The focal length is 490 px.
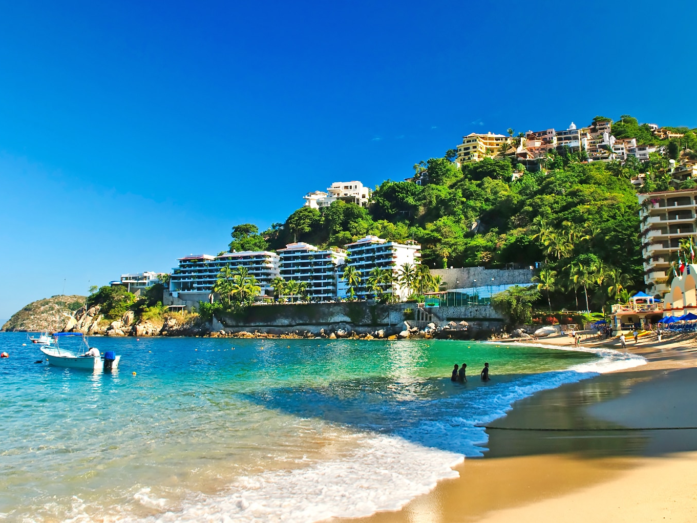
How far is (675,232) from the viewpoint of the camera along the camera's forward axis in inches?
2395

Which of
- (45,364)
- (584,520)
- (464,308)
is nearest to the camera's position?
(584,520)

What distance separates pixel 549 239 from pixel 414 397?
5808cm

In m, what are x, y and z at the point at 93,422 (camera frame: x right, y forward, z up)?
(-7.34, 13.89, -4.64)

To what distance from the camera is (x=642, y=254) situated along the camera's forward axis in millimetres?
63209

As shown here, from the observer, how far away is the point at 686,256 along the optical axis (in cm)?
5335

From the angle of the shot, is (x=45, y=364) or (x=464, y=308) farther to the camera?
(x=464, y=308)

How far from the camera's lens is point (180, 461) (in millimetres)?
9678

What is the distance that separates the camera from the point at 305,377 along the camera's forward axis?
83.6 feet

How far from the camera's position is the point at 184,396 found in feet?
62.5

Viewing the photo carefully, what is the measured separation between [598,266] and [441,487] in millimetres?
61077

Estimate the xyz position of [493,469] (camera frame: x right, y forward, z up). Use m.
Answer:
(2.46, 8.24, -3.54)

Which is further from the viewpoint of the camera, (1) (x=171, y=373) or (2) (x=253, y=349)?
(2) (x=253, y=349)

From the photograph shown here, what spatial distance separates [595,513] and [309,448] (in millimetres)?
6024

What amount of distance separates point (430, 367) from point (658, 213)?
48.9 meters

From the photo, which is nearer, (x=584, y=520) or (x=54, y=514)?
(x=584, y=520)

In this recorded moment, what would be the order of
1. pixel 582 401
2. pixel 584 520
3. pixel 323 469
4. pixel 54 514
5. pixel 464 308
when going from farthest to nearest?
pixel 464 308 > pixel 582 401 > pixel 323 469 > pixel 54 514 > pixel 584 520

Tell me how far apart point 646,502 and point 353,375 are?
2055cm

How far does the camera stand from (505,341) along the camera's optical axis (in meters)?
58.6

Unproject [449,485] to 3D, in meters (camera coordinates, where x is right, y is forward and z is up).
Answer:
(1.57, 7.55, -3.50)

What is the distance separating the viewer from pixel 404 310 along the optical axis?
7764 centimetres

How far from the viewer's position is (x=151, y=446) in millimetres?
10849

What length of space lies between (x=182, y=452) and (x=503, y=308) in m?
62.3
